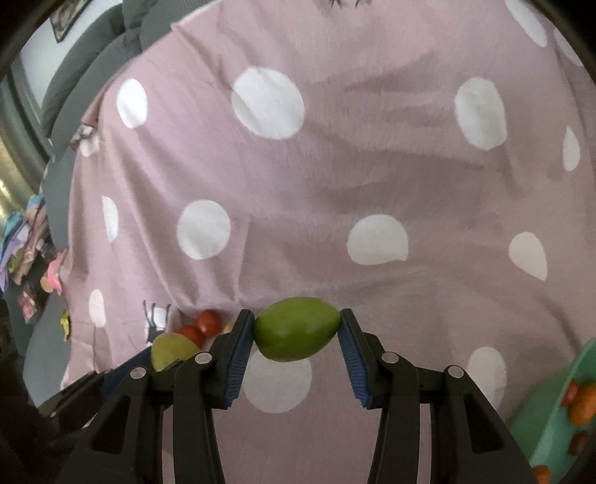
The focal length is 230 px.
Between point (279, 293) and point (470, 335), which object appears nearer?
point (470, 335)

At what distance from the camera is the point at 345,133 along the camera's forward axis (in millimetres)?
174

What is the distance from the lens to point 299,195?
0.230m

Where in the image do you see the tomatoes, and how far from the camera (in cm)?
(201, 327), 22.9 cm

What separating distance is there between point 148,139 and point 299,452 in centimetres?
36.3

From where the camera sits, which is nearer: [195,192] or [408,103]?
[408,103]

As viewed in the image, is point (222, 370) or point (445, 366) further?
point (445, 366)

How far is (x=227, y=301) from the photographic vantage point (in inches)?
8.96

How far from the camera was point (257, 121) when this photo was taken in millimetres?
180

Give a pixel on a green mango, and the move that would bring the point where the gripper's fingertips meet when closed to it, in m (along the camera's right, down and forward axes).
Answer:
[297,328], offset (-0.001, -0.002, -0.026)

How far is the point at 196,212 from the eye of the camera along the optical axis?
249 mm

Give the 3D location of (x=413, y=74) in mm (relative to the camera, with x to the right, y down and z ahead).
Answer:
(94, -145, 124)

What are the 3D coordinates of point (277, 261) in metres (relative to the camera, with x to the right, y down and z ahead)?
(-0.020, 0.006, 0.234)

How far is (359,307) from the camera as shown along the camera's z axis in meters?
0.203

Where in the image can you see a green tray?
[551, 406]

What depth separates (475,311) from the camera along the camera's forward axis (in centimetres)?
14.7

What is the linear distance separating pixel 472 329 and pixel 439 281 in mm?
53

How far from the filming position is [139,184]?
23.0 centimetres

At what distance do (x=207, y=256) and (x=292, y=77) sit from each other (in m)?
0.200

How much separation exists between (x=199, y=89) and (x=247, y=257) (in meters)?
0.184
